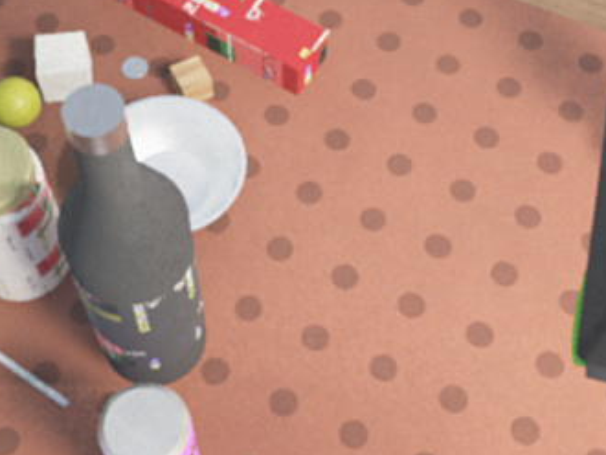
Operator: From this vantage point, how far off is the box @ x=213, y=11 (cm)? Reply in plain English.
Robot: From where the picture was taken, the box @ x=213, y=11 is about 85.3 centimeters away.
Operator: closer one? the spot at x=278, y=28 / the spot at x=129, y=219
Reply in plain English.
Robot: Weighing the spot at x=278, y=28 against the spot at x=129, y=219 for camera distance, the nearer is the spot at x=129, y=219.
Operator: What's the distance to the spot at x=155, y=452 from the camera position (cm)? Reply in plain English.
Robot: As far as I can tell, the spot at x=155, y=452 is 59.0 centimeters from the camera.
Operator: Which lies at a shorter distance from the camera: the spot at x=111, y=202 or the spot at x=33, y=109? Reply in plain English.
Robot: Comparing the spot at x=111, y=202 with the spot at x=33, y=109, the nearer to the camera is the spot at x=111, y=202.
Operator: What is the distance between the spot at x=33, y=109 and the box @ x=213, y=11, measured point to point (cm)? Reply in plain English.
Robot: distance from the spot at x=33, y=109 to the box @ x=213, y=11 is roughly 16.5 centimeters
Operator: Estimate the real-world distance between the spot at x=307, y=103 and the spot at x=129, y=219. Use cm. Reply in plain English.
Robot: As the crow flies, the spot at x=307, y=103 to the spot at x=129, y=219 is 33.4 centimeters.
